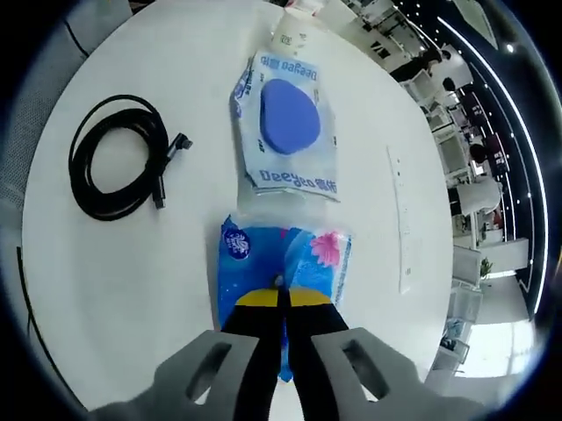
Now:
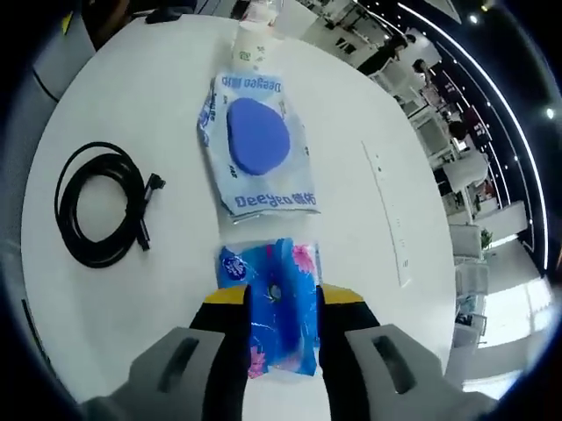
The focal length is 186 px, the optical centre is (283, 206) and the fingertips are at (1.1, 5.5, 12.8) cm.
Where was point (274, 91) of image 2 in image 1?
[310, 79]
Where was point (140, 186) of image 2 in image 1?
[165, 144]
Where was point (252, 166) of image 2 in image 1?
[280, 144]
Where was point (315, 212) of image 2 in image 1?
[335, 201]
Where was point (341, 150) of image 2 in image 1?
[366, 147]
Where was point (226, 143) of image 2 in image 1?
[257, 118]
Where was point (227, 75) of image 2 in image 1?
[266, 55]
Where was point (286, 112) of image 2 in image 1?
[319, 100]
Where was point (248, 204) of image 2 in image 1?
[273, 179]
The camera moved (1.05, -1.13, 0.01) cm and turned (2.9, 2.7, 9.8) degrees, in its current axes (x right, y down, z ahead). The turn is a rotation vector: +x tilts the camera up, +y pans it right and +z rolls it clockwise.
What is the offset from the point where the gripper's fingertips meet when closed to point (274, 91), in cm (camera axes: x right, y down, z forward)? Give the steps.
Same point in image 1: (310, 79)
Lens distortion: too large to triangulate
Depth ≈ 24.1 cm
Right of the camera ≈ -1.4 cm
Down from the camera ≈ -17.4 cm
From the fingertips = (right, down, depth) - fingertips = (-1.4, -17.4, 24.1) - (1.1, 5.5, 12.8) = (-2.5, -22.9, 11.3) cm
Would closing now pinch that exact spot? no
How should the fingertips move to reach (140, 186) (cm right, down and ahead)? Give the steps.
Same point in image 1: (165, 144)
Lens distortion: too large to triangulate
Depth ≈ 12.8 cm
Right of the camera ≈ -12.6 cm
Down from the camera ≈ -1.8 cm
From the fingertips = (right, down, depth) - fingertips = (-12.6, -1.8, 12.8) - (1.1, 5.5, 12.8) = (-13.7, -7.3, 0.0) cm
Would closing now pinch that exact spot? no
